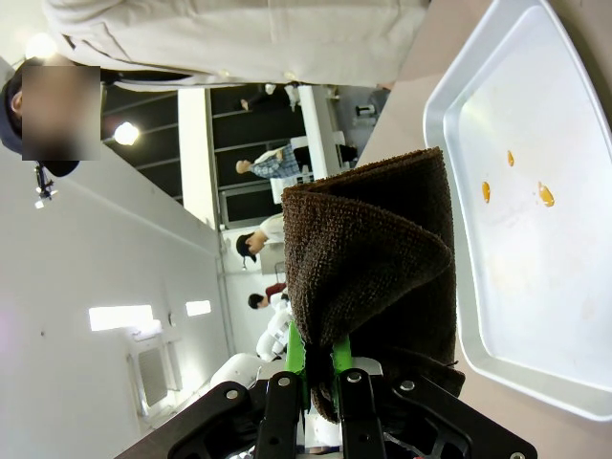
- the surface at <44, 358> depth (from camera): 150 cm
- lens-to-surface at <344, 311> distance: 12 cm
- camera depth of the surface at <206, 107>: 543 cm
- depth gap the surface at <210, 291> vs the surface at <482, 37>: 482 cm
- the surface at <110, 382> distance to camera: 211 cm
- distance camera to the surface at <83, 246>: 216 cm
